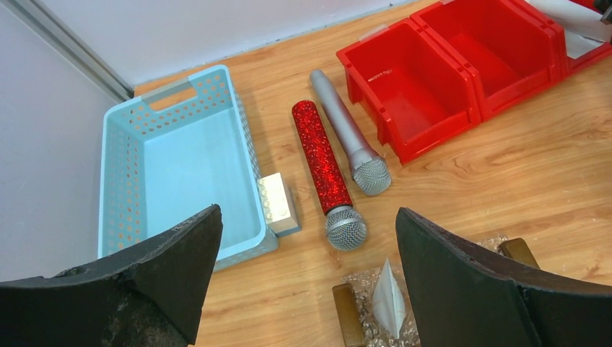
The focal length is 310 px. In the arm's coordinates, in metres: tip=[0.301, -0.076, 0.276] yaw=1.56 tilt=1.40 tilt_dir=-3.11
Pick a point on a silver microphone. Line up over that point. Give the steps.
Silver microphone: at (370, 175)
Where the gripper would land: (350, 283)
Error right in the picture ≈ 0.029 m
Error up in the picture ≈ 0.133 m
Picture right, in the arm's axes = (cos(yaw), sin(yaw)) = (cos(1.56), sin(1.56)) = (0.011, 1.000)
Picture up, in the arm's axes = (-sin(yaw), cos(yaw)) = (-1.000, 0.011)
Move = error right · picture right + error up · picture up = 0.029 · (0.011, 1.000) + 0.133 · (-1.000, 0.011) = (-0.133, 0.030) m
Target = tip + move = (0.301, -0.076) + (-0.133, 0.030) = (0.168, -0.046) m
Distance to move = √((-0.133)² + 0.030²) = 0.136 m
Lined up before the move (within 0.02 m)? 0.136 ≥ 0.02, so no
